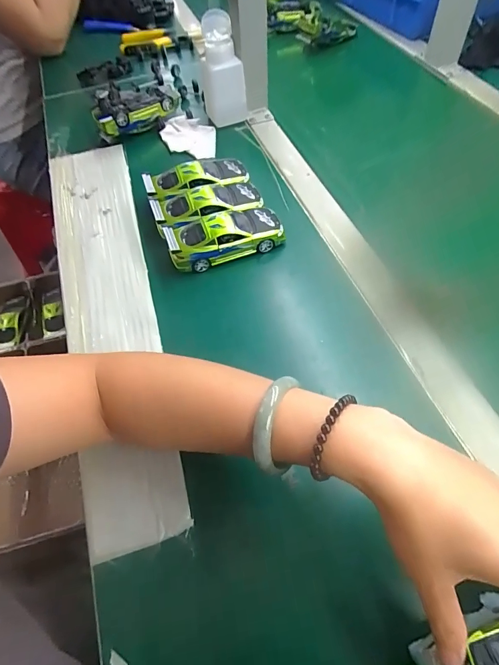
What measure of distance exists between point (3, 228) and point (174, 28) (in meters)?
0.768

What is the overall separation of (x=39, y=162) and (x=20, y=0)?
306 mm

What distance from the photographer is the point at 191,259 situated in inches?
16.52

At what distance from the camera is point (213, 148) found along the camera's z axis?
0.574 metres

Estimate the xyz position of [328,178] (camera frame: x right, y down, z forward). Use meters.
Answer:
(0.114, -0.221, 0.560)

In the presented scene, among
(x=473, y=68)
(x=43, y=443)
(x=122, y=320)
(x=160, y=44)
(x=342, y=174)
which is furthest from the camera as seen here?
(x=160, y=44)

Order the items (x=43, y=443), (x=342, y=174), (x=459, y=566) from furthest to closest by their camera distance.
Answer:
(x=342, y=174)
(x=43, y=443)
(x=459, y=566)

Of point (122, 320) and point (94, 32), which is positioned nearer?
point (122, 320)

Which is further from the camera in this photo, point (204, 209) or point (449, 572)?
point (204, 209)

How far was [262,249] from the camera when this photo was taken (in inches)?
17.38

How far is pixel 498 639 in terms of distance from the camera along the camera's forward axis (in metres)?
0.212

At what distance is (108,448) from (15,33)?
91.2 centimetres

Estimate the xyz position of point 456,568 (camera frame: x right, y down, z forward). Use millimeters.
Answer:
(105, 120, 198)

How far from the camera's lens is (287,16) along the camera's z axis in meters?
0.769

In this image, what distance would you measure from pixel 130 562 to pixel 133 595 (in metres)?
0.021

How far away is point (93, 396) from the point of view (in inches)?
10.91

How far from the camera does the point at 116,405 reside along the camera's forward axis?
10.98 inches

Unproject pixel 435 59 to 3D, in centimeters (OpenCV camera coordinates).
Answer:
(31.1, -45.8, 65.2)

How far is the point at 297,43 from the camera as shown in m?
0.754

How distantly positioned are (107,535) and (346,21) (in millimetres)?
922

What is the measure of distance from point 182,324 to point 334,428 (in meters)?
0.245

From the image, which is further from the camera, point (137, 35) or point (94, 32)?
point (94, 32)

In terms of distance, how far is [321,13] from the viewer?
2.498ft
